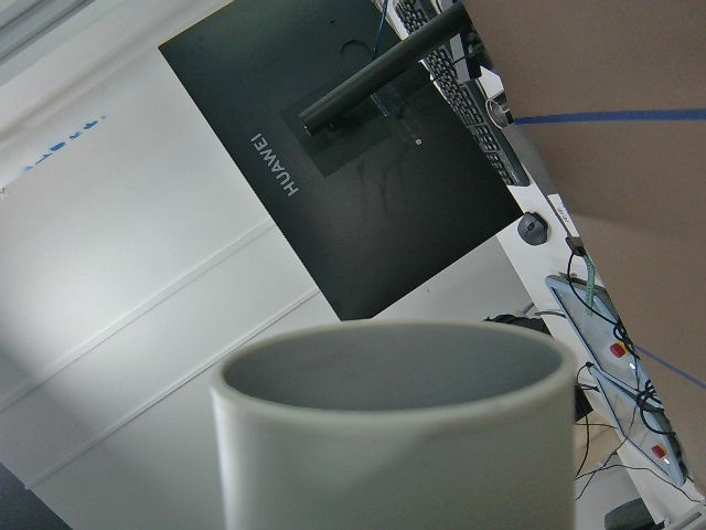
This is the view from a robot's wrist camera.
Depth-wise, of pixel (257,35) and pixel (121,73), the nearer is pixel (257,35).
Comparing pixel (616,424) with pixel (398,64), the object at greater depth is pixel (616,424).
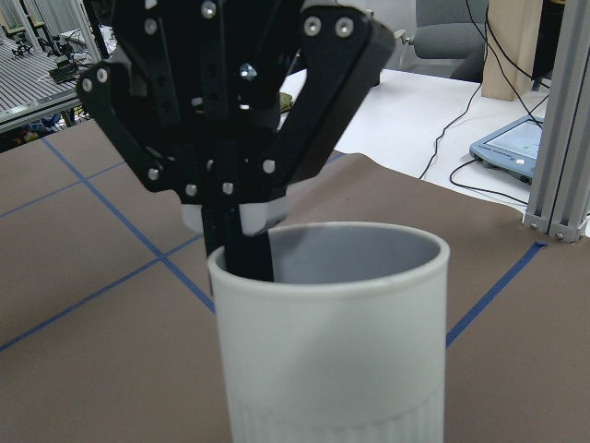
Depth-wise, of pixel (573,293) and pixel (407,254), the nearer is pixel (407,254).
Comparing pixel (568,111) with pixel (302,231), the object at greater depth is pixel (568,111).
